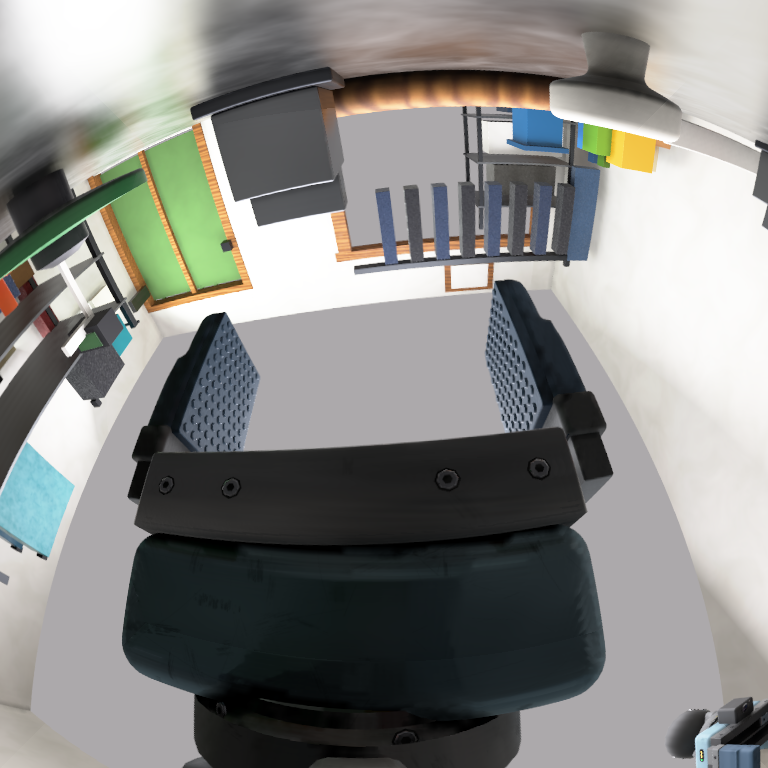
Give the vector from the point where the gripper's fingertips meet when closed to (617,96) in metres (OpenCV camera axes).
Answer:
(0.075, -0.062, -0.069)

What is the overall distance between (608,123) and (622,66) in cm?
2.5

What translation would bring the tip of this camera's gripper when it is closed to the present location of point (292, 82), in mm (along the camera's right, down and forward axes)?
(-44, -152, 15)

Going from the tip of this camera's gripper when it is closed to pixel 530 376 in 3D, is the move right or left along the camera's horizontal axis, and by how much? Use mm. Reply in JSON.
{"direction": "right", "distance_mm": 46}

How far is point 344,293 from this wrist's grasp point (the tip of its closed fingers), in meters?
3.758

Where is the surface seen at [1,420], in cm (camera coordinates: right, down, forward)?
(-248.0, 23.7, 130.9)

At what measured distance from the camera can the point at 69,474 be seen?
2280mm

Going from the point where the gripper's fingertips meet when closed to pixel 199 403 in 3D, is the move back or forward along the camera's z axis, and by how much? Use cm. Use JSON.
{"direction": "back", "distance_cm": 3.2}

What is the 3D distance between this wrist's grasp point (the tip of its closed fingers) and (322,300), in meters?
3.831

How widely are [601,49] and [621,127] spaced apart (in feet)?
0.099

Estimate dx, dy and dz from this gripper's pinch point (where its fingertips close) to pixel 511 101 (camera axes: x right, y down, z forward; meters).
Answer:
(0.118, -0.223, 0.092)

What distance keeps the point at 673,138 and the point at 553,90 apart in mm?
42

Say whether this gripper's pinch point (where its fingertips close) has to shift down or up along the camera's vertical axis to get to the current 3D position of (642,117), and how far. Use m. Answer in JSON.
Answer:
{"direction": "up", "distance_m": 0.057}

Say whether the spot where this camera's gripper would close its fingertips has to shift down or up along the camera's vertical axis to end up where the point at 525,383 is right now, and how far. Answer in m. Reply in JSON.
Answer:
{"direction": "down", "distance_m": 0.019}

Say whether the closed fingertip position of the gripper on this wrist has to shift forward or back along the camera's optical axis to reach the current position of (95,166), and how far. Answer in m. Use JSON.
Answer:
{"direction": "forward", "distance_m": 0.082}

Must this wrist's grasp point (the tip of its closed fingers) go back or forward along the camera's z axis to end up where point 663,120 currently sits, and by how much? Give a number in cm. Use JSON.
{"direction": "back", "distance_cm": 7.0}

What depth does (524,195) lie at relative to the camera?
2172mm

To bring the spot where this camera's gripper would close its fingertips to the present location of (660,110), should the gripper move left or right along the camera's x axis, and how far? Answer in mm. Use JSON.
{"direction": "right", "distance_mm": 89}

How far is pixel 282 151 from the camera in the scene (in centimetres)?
17.9

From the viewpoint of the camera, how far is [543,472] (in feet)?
0.197
